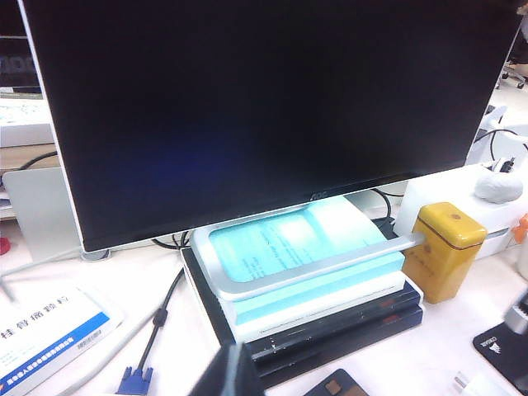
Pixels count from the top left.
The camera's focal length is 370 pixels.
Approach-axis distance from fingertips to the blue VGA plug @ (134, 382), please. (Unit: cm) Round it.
21 centimeters ahead.
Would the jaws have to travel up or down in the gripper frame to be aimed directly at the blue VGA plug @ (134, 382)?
Move the gripper down.
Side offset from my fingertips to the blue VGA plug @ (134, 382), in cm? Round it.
I'd say 15 centimeters left.
